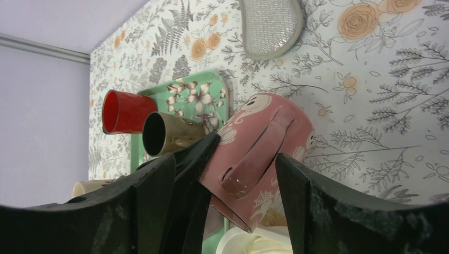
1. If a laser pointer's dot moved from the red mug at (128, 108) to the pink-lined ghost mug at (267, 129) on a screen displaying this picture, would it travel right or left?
right
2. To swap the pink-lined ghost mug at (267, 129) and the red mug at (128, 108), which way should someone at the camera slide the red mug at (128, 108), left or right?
right
